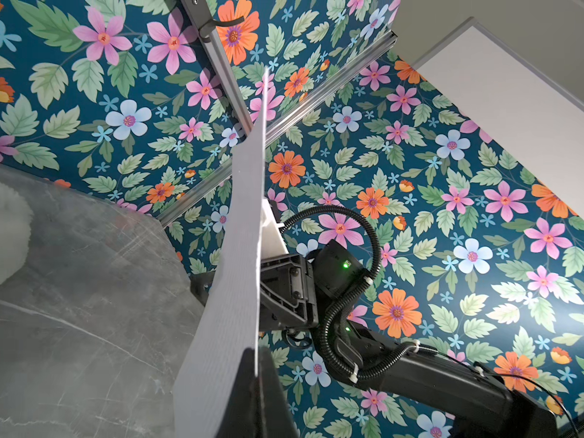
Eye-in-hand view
Q: Which is further off, the surface at (339, 400) or the surface at (410, 68)?
A: surface at (410, 68)
Q: Camera-to-surface at (142, 211) range? (Unit: cm)
A: 68.0
Q: What is the Euclidean distance between the surface at (297, 241) and the surface at (253, 339)? (Unit: cm)
A: 67.8
Q: depth of the surface at (83, 230)
(Unit: cm)
A: 41.7
Q: How far is the surface at (253, 339) from where the picture was taken? (Unit: cm)
A: 8.7
Q: What's the distance from my viewpoint to the surface at (297, 241)? (Unit: cm)
A: 76.4
